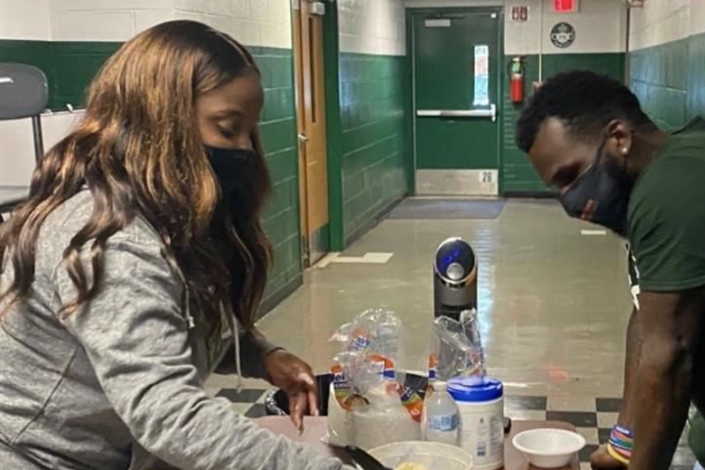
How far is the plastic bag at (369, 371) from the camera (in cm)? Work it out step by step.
Endpoints: (372, 308), (371, 449)
Actual span ~ 27.7 cm
Span in pixels = sqrt((372 - 371)**2 + (449 - 308)**2) = 141 px
Focal length ~ 1050 px
Distance = focal length * actual span / span in pixels = 1050 * 27.7 / 141 = 206.3 cm
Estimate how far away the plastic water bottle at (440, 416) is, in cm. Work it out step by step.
Endpoints: (441, 380), (439, 442)
Actual span ~ 11.6 cm
Span in pixels = sqrt((441 - 439)**2 + (442 - 380)**2) = 62 px
Distance = focal length * actual span / span in pixels = 1050 * 11.6 / 62 = 196.5 cm
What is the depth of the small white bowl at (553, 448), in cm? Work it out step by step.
Endpoints: (511, 443), (585, 443)
Actual span ~ 14.7 cm
Span in pixels = 585 - 511 = 74 px
Distance = focal length * actual span / span in pixels = 1050 * 14.7 / 74 = 208.6 cm
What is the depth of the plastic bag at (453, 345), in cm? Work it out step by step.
Endpoints: (464, 310), (464, 377)
Actual span ~ 14.4 cm
Span in pixels = 377 - 310 = 67 px
Distance = focal length * actual span / span in pixels = 1050 * 14.4 / 67 = 225.7 cm
